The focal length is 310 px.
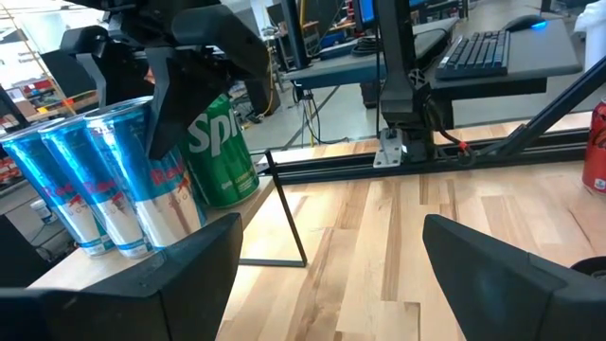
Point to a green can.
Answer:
[222,151]

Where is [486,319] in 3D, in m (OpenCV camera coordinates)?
(0.045, 0.036, 0.075)

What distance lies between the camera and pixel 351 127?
3175mm

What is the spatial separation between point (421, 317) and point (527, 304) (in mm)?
295

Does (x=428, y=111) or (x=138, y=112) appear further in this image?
(x=428, y=111)

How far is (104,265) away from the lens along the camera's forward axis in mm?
295

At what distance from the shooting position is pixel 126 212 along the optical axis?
0.272 meters

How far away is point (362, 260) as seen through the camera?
412 mm

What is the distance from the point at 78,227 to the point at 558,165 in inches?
25.58

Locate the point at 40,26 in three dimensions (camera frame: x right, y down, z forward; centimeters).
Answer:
(-334.6, -186.0, 383.2)

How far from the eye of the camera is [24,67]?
11.886 ft

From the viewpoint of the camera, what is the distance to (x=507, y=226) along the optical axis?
0.396 m

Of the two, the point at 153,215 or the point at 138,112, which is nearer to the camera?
the point at 138,112

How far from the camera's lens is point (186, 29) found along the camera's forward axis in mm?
187

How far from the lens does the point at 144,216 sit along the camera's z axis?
25.0 cm

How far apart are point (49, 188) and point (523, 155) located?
0.632 meters

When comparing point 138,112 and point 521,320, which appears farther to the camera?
point 138,112

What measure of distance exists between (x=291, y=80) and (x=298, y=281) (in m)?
0.803
